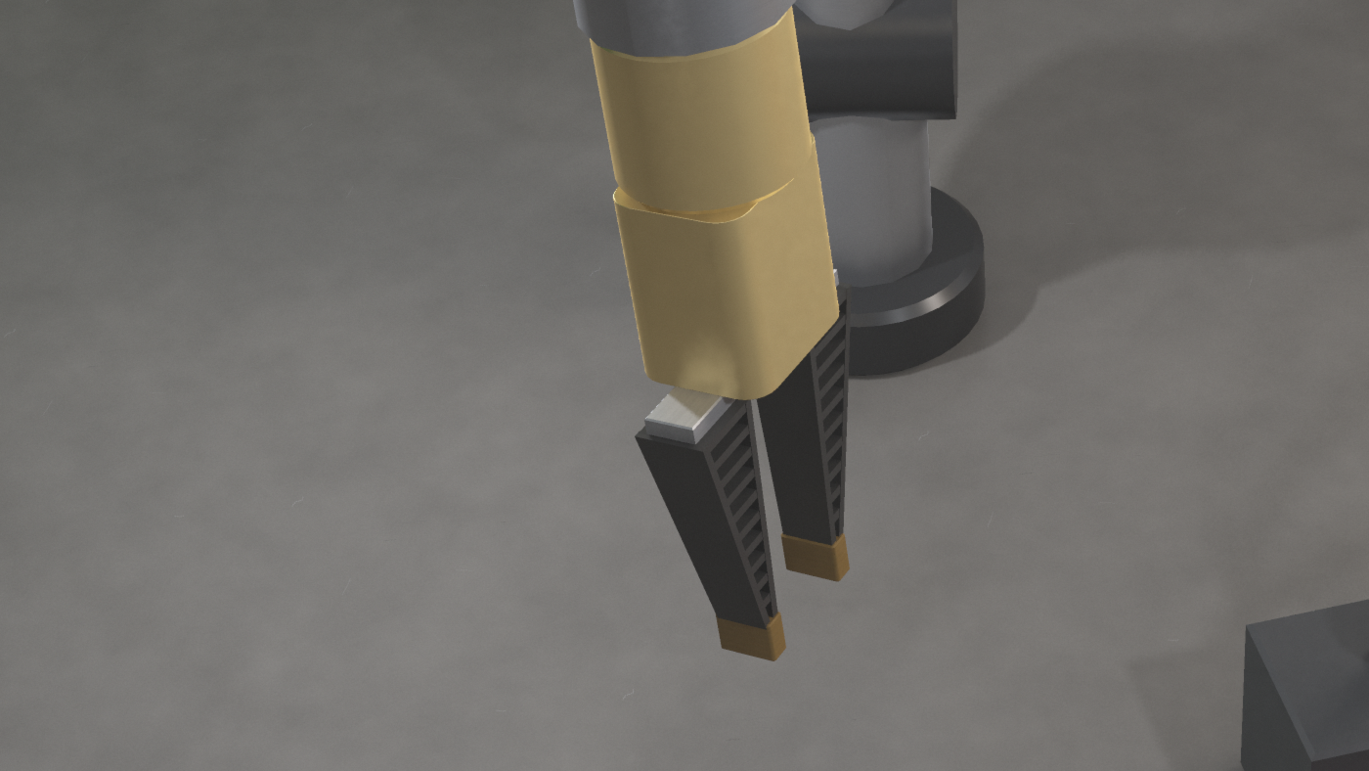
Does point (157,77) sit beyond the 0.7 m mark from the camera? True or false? true
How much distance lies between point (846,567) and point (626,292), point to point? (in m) roughly 0.50 m
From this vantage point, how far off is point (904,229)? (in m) 1.48 m.
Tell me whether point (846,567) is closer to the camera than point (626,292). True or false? true
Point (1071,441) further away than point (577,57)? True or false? false
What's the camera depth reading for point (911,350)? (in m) Around 1.50 m.
